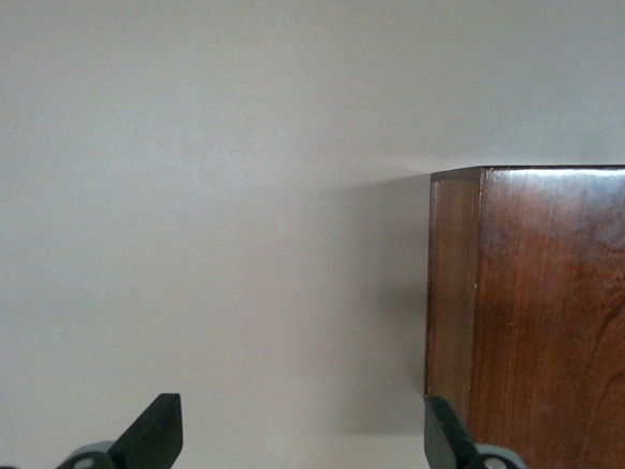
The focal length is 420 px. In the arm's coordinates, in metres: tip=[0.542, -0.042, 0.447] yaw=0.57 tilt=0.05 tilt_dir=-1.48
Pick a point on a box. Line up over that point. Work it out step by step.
Box: at (561, 322)
Spot straight below the gripper: (330, 261)
Offset right in the image ≈ 0.231 m
Offset up in the image ≈ -0.035 m
Image right, in the arm's axes = (cos(yaw), sin(yaw)) = (cos(0.57), sin(0.57)) = (0.842, 0.540)
Image up, in the arm's axes = (-sin(yaw), cos(yaw)) = (-0.540, 0.842)
Move = offset right × image right + offset up × image up = 0.231 × (0.842, 0.540) + (-0.035) × (-0.540, 0.842) = (0.213, 0.095) m
Target = tip + move = (0.542, -0.042) + (0.213, 0.095) = (0.755, 0.053) m
Length of the move = √(0.213² + 0.095²) = 0.233 m
Already lined up (within 0.02 m)? 0.233 ≥ 0.02, so no
